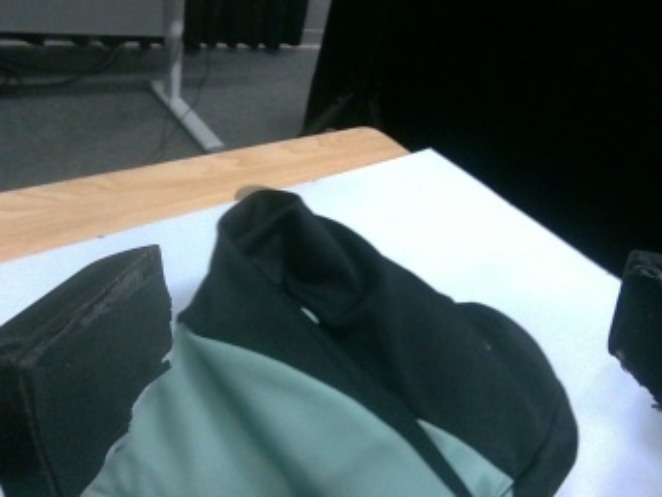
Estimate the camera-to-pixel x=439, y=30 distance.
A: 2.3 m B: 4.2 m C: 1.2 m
C
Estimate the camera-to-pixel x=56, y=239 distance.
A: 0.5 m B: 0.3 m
B
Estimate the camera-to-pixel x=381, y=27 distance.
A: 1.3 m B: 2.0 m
A
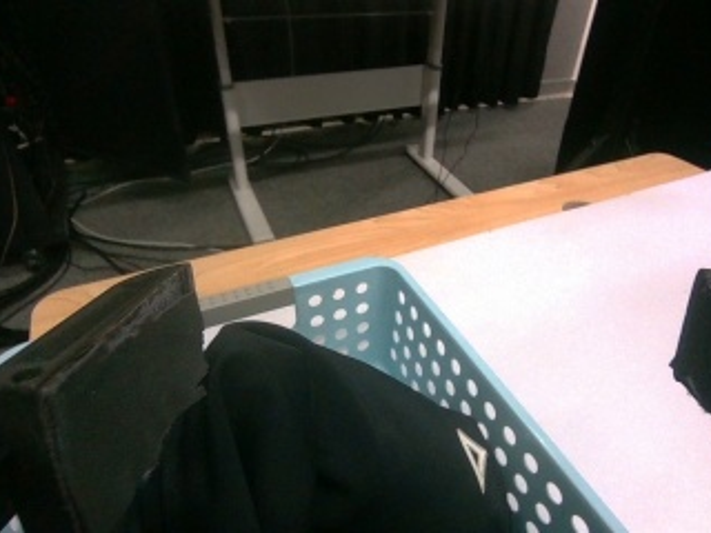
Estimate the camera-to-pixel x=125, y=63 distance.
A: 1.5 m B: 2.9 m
A
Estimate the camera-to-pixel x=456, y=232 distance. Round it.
0.5 m
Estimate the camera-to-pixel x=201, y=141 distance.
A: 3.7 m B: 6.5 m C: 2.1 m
C
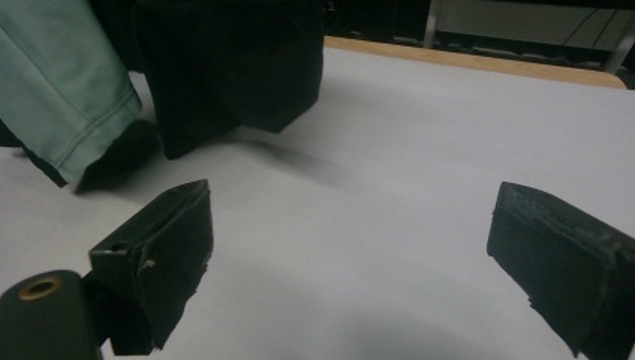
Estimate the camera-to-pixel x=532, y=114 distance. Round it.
0.3 m
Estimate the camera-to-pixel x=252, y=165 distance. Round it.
0.3 m
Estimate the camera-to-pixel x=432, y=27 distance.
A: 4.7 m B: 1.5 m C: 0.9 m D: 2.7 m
B
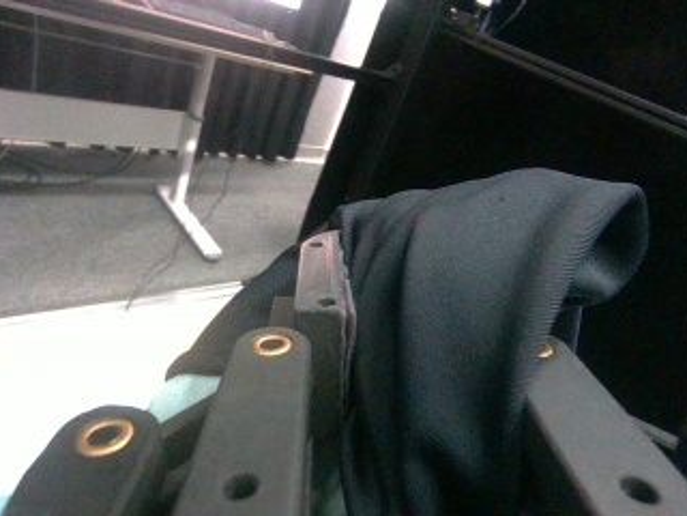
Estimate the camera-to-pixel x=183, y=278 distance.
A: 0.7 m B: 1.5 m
B
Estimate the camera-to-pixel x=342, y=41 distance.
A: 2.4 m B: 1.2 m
A
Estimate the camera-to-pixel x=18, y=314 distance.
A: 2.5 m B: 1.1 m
B
